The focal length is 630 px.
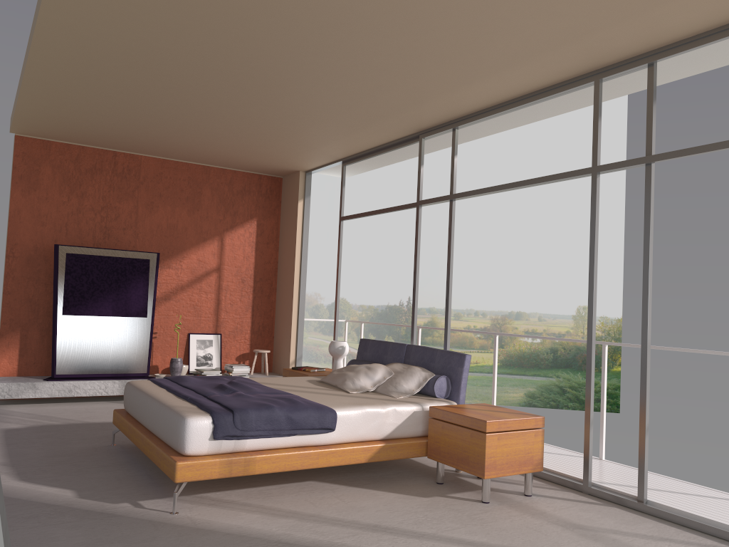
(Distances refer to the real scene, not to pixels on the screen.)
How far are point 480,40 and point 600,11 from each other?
814 millimetres

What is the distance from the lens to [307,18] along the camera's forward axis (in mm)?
4136

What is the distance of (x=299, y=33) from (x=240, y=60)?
75cm

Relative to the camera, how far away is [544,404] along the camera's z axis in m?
24.6

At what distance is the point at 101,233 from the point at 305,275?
107 inches

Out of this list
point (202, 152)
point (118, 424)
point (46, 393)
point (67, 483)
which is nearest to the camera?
point (67, 483)

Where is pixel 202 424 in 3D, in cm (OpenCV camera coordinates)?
(-101, 95, 395)

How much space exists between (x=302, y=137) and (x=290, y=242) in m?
2.20

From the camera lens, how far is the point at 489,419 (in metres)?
4.28

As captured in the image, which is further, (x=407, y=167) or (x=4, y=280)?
(x=407, y=167)

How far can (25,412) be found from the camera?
22.0 ft

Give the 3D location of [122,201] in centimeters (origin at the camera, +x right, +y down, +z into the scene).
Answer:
(-314, -93, 817)

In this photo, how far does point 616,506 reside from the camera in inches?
171

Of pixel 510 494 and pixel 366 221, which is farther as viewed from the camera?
pixel 366 221

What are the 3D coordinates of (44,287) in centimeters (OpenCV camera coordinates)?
(-389, 17, 768)

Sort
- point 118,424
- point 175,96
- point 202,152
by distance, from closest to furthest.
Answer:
point 118,424 → point 175,96 → point 202,152

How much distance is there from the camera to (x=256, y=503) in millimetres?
4056

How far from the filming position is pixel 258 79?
5.32 metres

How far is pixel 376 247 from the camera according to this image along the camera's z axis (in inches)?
1015

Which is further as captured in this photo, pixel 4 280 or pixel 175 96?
pixel 4 280

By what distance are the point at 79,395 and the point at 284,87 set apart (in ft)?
14.5

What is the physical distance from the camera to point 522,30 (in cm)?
418

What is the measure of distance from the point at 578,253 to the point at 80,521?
23.5 m
